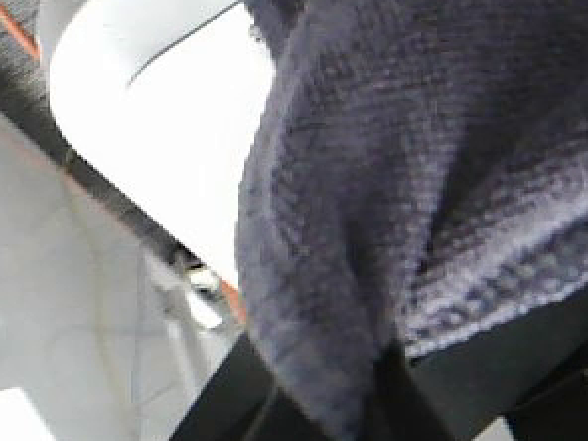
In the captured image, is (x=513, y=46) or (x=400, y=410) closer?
(x=400, y=410)

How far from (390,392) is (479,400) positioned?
24.8cm

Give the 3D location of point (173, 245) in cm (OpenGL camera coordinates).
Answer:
(-16.9, -3.4, -139.4)

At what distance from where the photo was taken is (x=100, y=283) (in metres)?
1.072

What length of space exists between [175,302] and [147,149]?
0.804 m

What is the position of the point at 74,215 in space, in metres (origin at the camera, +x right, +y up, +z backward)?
(-0.247, 0.006, -1.121)

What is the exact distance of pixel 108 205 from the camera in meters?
1.241

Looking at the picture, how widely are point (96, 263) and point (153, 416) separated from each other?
0.192 meters

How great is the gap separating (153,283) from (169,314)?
46 mm

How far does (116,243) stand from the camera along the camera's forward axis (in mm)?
1188

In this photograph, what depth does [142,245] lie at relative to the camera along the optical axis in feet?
4.172

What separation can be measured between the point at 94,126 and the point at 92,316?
578 mm

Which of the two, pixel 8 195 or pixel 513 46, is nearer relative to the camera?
pixel 513 46

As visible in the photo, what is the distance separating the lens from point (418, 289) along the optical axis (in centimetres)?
12.3

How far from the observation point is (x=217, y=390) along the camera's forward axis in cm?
32.8

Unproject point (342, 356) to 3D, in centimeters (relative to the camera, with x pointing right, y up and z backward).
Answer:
(0.5, -1.5, -10.9)

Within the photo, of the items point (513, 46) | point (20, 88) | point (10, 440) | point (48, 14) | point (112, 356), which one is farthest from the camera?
point (20, 88)

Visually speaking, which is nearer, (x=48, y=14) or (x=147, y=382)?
(x=48, y=14)

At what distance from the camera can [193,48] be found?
42.0 cm

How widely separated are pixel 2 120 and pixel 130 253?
0.228 m

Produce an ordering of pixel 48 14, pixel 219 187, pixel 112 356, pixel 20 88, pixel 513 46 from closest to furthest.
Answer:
pixel 513 46 → pixel 48 14 → pixel 219 187 → pixel 112 356 → pixel 20 88

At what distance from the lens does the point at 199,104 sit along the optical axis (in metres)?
0.448

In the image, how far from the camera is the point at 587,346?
36.9 cm
